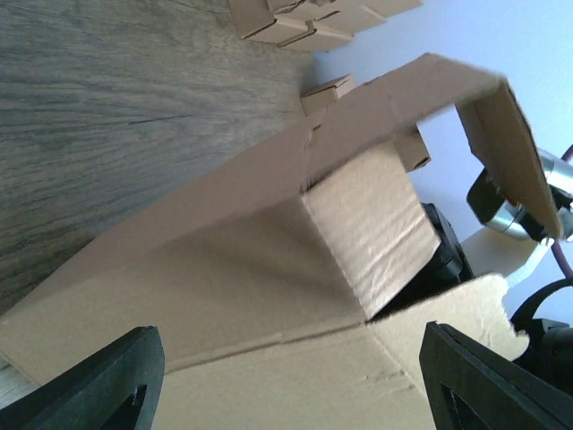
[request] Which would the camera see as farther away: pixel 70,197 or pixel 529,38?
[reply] pixel 529,38
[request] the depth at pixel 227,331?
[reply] roughly 13.4 cm
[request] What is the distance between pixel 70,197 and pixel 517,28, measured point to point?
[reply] roughly 63.0 cm
